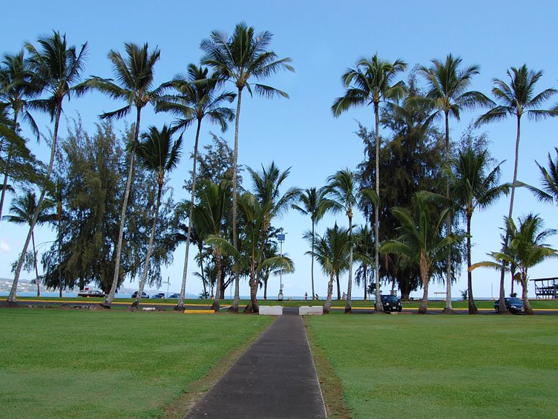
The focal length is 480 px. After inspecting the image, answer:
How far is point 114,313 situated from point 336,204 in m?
14.4

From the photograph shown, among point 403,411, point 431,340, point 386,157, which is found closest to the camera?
point 403,411

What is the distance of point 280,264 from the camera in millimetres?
26737

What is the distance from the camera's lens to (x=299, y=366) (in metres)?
8.05

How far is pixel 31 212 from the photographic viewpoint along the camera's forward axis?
164 feet

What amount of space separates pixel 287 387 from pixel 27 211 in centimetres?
5141

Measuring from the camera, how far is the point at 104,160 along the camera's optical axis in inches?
1774

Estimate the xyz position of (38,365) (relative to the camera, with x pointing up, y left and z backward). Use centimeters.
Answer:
(-244, 374, -753)

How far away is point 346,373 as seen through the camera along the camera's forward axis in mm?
7448

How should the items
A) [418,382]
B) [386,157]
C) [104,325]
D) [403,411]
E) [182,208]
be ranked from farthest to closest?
[386,157] → [182,208] → [104,325] → [418,382] → [403,411]

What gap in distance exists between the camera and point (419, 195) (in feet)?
97.4

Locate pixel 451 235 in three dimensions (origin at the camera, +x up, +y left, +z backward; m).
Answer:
(-1.69, -11.42, -31.46)

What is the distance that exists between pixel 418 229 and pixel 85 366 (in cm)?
2610

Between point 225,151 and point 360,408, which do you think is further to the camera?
point 225,151

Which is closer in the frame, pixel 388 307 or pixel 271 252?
pixel 388 307

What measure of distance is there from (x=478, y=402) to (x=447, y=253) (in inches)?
995

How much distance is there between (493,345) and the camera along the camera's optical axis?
1153 cm

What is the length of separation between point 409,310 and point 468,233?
29.5ft

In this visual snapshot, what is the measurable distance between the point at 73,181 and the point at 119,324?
30.9m

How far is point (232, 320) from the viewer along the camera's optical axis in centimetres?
2066

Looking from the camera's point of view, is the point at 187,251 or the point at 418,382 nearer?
the point at 418,382

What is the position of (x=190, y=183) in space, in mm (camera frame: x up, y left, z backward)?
(2666, 9220, -49947)

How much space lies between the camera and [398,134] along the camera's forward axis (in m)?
46.0
